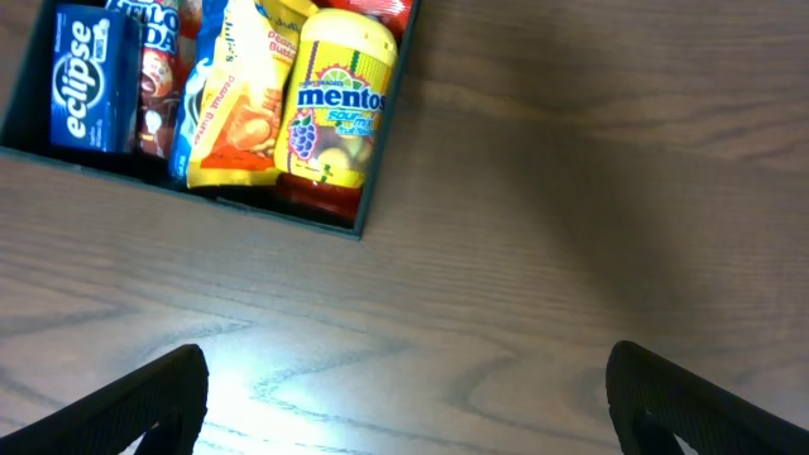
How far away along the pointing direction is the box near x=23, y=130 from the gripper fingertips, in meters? About 0.148 meters, forward only.
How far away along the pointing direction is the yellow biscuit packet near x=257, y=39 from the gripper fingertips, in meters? About 0.165 meters, forward only.
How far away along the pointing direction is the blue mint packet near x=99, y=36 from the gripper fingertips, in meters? About 0.175 meters, forward only.
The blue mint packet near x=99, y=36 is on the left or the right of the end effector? The answer is left.
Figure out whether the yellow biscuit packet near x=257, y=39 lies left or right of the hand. From what I can see, left.
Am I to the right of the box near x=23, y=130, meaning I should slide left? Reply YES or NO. YES
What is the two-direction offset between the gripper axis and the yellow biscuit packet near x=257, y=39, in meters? The gripper should go 0.077 meters to the left and 0.071 meters up.
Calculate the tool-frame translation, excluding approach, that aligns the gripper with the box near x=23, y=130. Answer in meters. The alignment correction needed for the box near x=23, y=130 in the tool frame is 0.205 meters to the left and 0.026 meters up.
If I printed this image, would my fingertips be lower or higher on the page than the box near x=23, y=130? The fingertips are lower in the image.
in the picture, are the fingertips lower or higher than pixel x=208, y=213 In the picture, the fingertips appear lower than pixel x=208, y=213.
